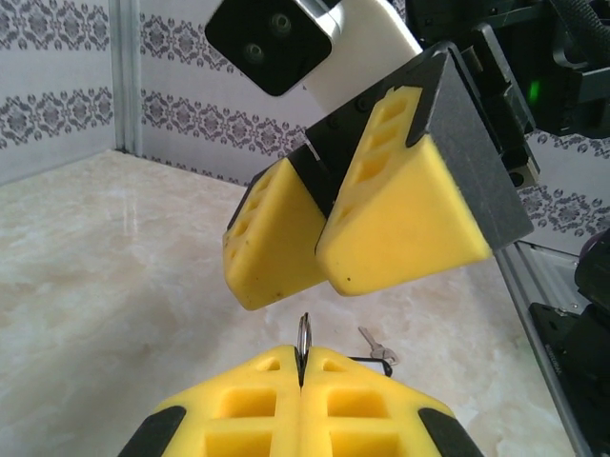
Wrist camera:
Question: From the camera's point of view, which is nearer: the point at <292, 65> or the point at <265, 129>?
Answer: The point at <292, 65>

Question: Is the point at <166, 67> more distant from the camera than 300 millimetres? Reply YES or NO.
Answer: YES

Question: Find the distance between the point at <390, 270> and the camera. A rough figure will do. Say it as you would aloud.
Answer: Ninety-one millimetres

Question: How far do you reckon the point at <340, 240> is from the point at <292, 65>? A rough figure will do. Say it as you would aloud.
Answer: Ninety-one millimetres

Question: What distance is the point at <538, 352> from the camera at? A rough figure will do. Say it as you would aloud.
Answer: Three hundred ninety-nine millimetres

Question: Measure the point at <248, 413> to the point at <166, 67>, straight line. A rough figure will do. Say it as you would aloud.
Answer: Seven hundred fifty-eight millimetres

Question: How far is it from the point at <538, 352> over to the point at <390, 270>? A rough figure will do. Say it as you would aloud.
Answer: Four hundred seven millimetres

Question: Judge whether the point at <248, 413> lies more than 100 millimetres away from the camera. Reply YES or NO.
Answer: NO

